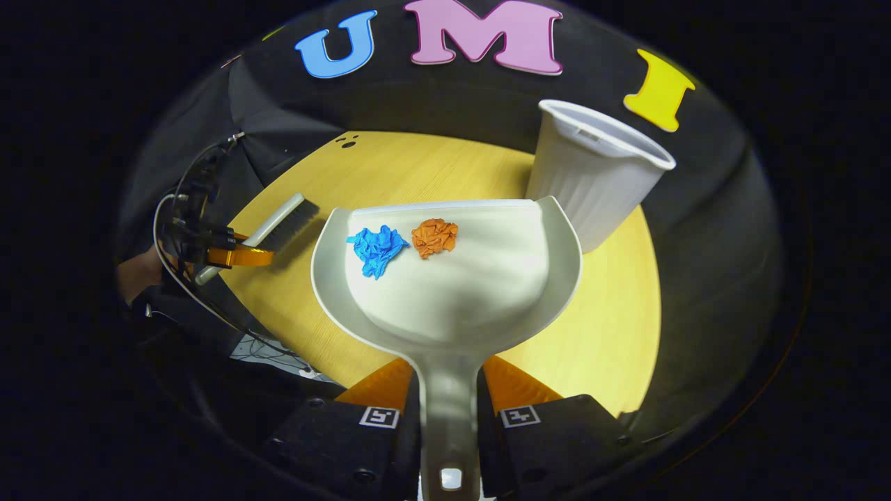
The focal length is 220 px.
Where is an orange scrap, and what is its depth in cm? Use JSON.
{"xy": [435, 236], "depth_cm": 18.3}
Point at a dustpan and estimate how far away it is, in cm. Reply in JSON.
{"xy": [453, 278], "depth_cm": 17.1}
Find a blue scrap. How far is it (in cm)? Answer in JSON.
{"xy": [376, 248], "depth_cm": 18.3}
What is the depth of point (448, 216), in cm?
19.2
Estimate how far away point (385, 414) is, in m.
0.061
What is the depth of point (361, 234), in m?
0.195
